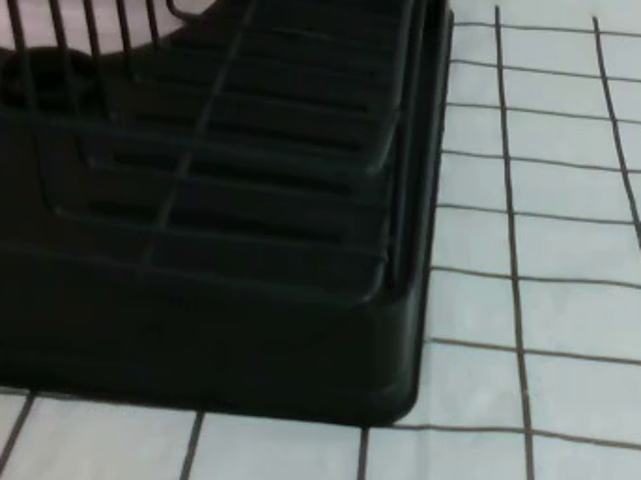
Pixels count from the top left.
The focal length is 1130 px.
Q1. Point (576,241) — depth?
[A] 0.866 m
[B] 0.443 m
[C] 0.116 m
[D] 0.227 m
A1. [B]

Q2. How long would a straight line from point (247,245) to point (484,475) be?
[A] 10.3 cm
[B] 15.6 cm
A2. [A]

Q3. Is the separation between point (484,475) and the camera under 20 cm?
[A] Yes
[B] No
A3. [B]

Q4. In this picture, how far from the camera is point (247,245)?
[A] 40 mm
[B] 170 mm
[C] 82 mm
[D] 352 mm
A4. [D]

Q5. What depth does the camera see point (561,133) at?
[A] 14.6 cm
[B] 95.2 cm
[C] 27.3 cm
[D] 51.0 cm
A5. [D]

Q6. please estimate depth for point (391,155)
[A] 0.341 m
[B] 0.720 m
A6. [A]

